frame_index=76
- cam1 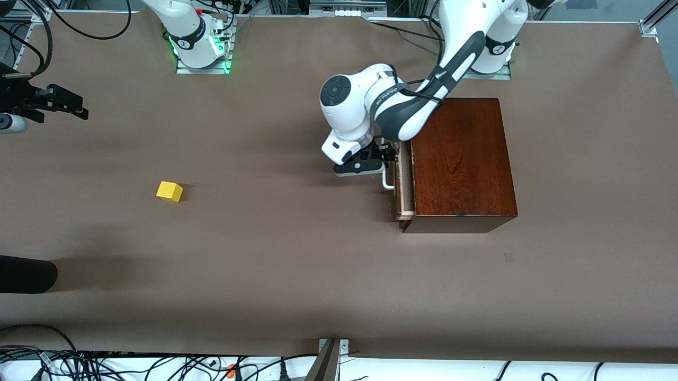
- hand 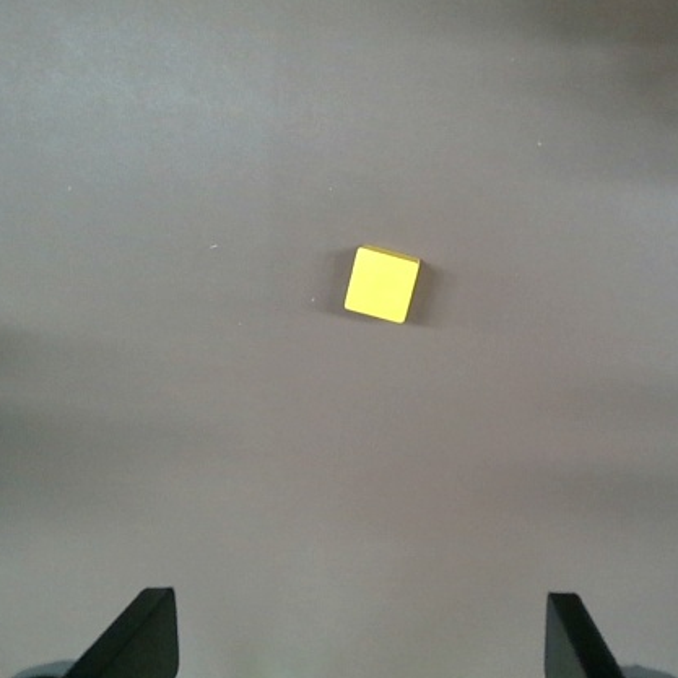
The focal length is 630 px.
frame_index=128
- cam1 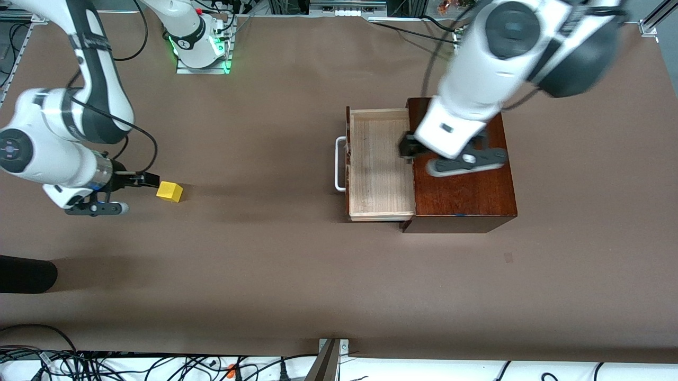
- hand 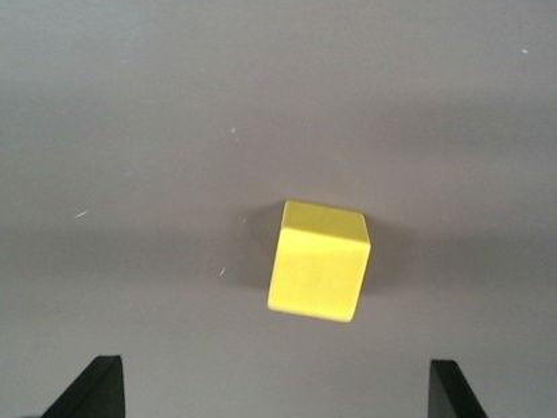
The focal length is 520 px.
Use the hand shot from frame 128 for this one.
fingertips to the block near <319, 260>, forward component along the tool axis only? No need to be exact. Roughly 5 inches ahead of the tips.
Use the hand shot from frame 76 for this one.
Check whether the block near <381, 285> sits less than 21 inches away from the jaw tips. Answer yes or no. yes
